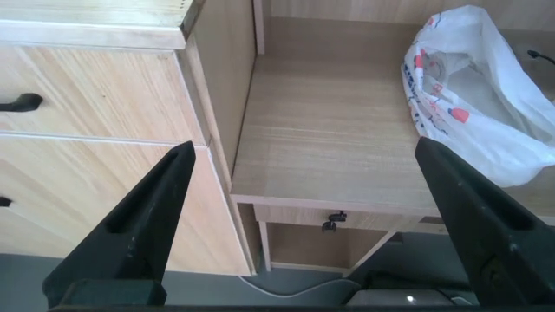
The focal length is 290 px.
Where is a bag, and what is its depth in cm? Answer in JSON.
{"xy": [461, 94], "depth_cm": 53.3}
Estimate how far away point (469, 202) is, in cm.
9.3
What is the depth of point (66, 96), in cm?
27.0
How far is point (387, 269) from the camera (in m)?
1.052
